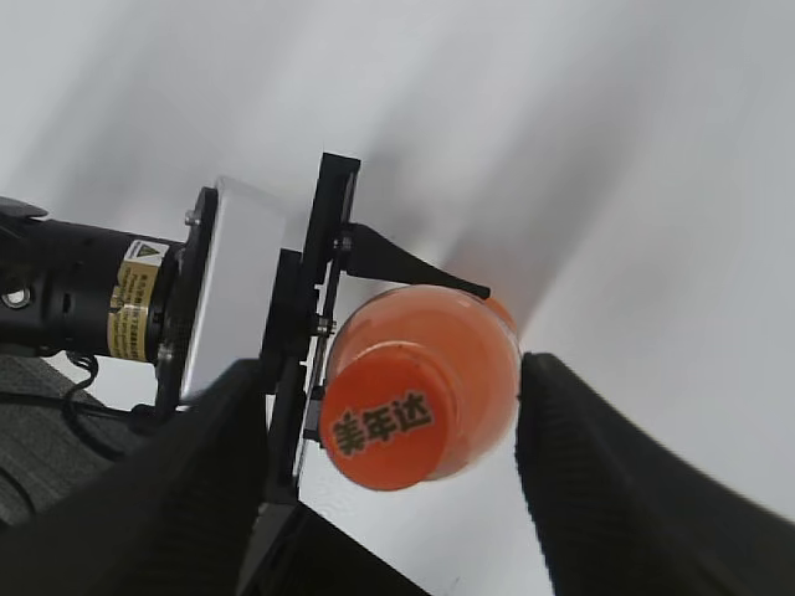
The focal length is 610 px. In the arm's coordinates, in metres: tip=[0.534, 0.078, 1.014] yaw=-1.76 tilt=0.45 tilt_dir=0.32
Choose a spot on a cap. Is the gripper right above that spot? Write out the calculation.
Cap: pixel (386, 417)
Spot straight below the gripper: (403, 392)
Error right in the picture ≈ -0.004 m
Error up in the picture ≈ -0.006 m
Picture right, in the arm's axes = (cos(yaw), sin(yaw)) = (cos(-1.76), sin(-1.76)) = (-0.188, -0.982)
Picture up, in the arm's axes = (-sin(yaw), cos(yaw)) = (0.982, -0.188)
Move = error right × picture right + error up × picture up = -0.004 × (-0.188, -0.982) + (-0.006) × (0.982, -0.188) = (-0.005, 0.005) m
New position = tip + move = (0.534, 0.078) + (-0.005, 0.005) = (0.529, 0.083) m
Length of the move = √((-0.005)² + 0.005²) = 0.007 m
Lined up (within 0.02 m)? 0.007 < 0.02, so yes
